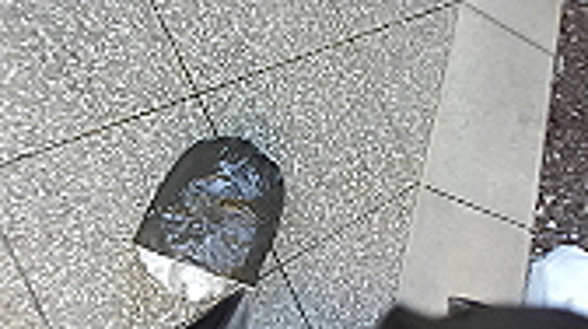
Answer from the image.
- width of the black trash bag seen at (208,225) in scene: 29.0cm
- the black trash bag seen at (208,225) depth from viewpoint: 73.1cm
